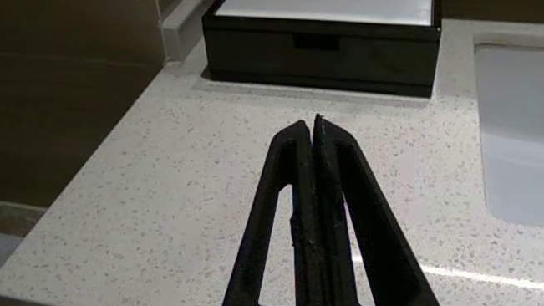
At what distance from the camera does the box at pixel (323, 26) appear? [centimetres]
48.5 centimetres.
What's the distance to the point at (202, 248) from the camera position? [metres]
0.371 metres.
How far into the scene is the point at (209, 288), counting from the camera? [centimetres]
34.5 centimetres.
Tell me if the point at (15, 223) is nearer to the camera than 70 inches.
Yes.
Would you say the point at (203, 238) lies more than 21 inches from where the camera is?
No.
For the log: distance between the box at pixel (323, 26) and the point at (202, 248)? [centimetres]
23.1 centimetres.
